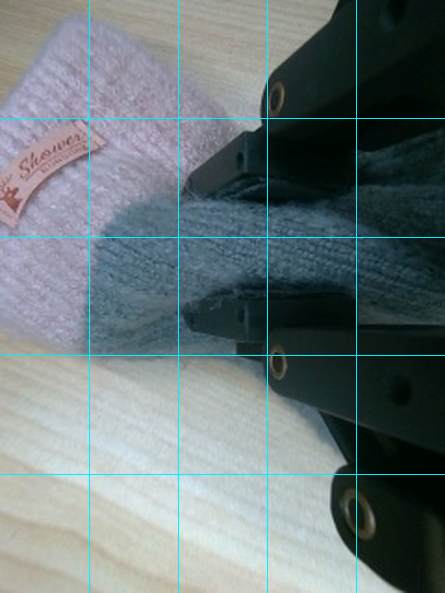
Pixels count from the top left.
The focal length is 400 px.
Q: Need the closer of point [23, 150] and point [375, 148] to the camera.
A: Point [375, 148].
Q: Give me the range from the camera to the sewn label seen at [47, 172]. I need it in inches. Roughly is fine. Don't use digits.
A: Four inches.
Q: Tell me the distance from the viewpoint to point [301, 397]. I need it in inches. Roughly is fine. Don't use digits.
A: Three inches.
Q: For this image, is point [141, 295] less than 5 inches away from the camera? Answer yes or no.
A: Yes.
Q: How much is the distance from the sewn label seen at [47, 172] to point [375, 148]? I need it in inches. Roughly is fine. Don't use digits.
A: Three inches.
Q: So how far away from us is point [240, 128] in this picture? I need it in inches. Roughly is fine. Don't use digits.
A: Five inches.
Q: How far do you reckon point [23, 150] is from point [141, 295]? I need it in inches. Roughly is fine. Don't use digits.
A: Two inches.
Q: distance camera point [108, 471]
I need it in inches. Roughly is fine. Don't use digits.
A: Five inches.
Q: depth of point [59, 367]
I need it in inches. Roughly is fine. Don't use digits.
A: Six inches.
